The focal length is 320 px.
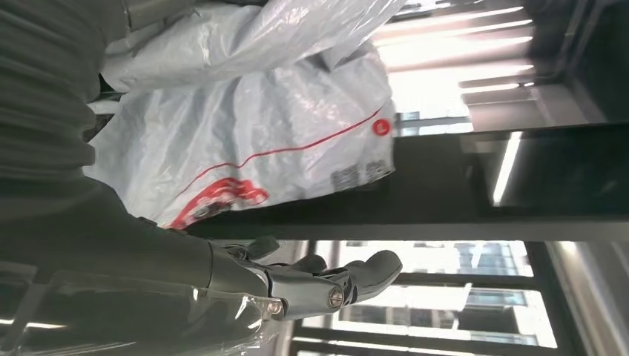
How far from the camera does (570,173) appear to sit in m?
0.36

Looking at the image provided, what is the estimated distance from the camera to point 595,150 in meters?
0.37

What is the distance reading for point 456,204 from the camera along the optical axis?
0.37 meters

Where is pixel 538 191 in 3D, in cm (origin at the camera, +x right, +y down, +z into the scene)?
(25.3, 1.1, 35.7)

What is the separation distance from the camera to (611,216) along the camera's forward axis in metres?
0.32

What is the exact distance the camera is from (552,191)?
353 mm

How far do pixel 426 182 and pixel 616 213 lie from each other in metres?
0.19

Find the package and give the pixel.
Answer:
[259, 126]

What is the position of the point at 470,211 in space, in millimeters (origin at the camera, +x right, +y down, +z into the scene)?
(179, 34, 363)

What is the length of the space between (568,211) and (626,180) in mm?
75

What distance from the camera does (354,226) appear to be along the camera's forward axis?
38.6 cm

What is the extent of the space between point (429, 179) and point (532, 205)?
11.3 centimetres

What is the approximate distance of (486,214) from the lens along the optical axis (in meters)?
0.36

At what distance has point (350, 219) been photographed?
38.9 centimetres

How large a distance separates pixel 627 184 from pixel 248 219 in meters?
0.43
